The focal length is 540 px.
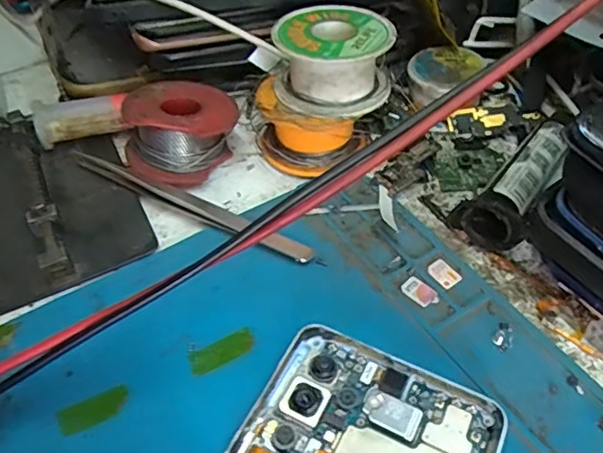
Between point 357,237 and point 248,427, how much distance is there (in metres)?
0.09

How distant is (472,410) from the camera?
17.1cm

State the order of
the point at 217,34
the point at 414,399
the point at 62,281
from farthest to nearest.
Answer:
the point at 217,34
the point at 62,281
the point at 414,399

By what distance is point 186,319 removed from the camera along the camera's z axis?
0.674ft

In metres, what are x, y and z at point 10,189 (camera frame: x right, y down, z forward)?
(-0.140, -0.018, 0.260)

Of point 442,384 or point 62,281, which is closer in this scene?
point 442,384

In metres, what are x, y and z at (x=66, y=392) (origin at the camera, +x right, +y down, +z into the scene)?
(-0.081, 0.058, 0.188)

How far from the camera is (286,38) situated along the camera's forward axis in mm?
232

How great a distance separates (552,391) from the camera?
0.18 meters

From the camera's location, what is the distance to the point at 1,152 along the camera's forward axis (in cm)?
27.4

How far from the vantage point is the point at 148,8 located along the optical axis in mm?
274

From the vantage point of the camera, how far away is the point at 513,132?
26.7 cm

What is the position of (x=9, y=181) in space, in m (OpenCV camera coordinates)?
(-0.143, -0.022, 0.265)

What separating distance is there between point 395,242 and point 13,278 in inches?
6.22

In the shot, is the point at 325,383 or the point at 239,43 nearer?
the point at 325,383

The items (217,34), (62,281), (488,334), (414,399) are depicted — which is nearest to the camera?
(414,399)

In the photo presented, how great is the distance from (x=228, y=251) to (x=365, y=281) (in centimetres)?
6.9

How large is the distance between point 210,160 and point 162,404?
117 mm

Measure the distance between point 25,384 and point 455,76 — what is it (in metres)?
0.23

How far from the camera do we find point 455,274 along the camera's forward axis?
214mm

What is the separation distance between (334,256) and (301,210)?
0.06 m

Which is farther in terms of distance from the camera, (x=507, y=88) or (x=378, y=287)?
(x=507, y=88)

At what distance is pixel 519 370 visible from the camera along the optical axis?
18.7 cm
